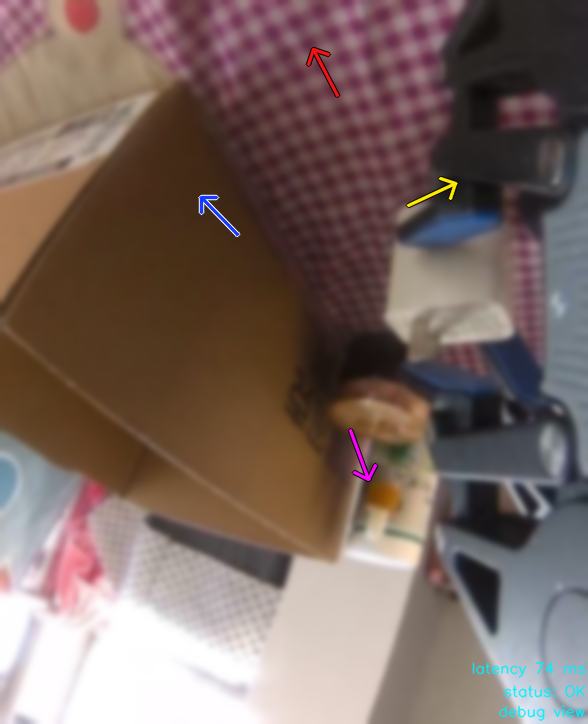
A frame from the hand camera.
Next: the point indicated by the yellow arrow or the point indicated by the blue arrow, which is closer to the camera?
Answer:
The point indicated by the yellow arrow is closer.
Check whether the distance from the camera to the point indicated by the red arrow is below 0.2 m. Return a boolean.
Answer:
True
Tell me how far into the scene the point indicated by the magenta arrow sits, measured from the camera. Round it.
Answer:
0.31 m or so.
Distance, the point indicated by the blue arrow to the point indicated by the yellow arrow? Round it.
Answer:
Straight line: 0.11 m.
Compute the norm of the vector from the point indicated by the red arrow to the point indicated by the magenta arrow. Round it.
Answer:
Straight line: 0.25 m.
